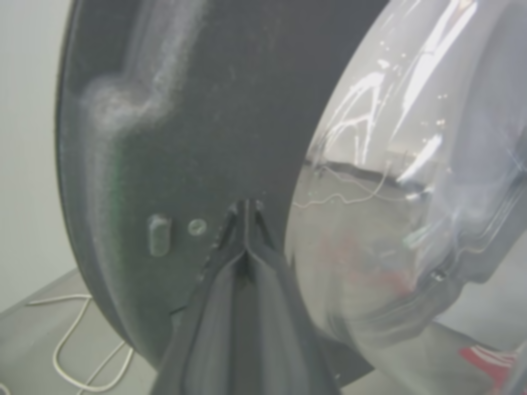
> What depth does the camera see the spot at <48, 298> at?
about 29.5 in
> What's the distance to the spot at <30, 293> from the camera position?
about 27.7 in
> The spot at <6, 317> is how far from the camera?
about 27.5 in
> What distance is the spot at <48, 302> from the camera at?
about 29.1 in
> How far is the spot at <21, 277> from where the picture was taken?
about 26.4 in
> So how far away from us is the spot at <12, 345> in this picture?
about 24.7 in
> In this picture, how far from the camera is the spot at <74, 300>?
about 29.3 in
